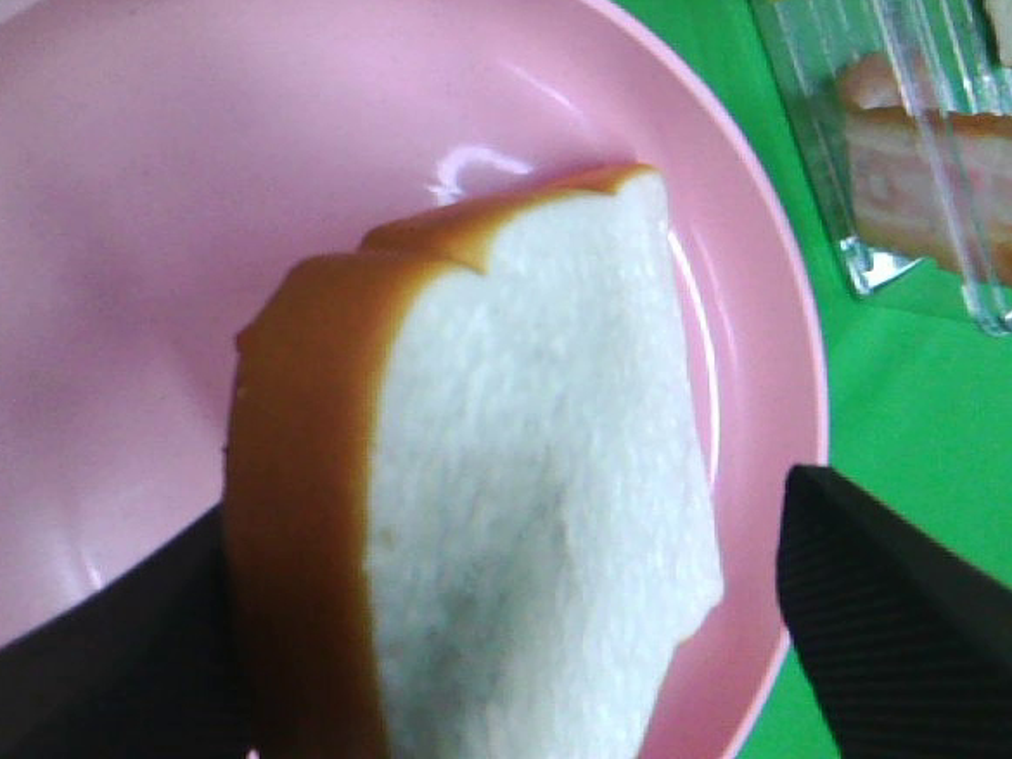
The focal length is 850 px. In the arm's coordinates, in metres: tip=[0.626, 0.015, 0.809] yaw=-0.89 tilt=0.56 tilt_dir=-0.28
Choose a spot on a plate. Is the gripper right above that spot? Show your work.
Plate: at (163, 189)
Going straight down, the gripper lands at: (380, 435)
Offset right in the picture ~ -0.042 m
Offset up in the picture ~ 0.050 m
Picture right, in the arm's axes = (cos(yaw), sin(yaw)) = (cos(-0.89), sin(-0.89)) = (0.629, -0.777)
Picture up, in the arm's axes = (-sin(yaw), cos(yaw)) = (0.777, 0.629)
Move = offset right * picture right + offset up * picture up = -0.042 * (0.629, -0.777) + 0.050 * (0.777, 0.629) = (0.012, 0.064) m
Goal = tip + move = (0.626, 0.015) + (0.012, 0.064) = (0.638, 0.079) m
Length of the move = sqrt(0.012**2 + 0.064**2) = 0.065 m
Lined up (within 0.02 m)? 0.065 >= 0.02, so no
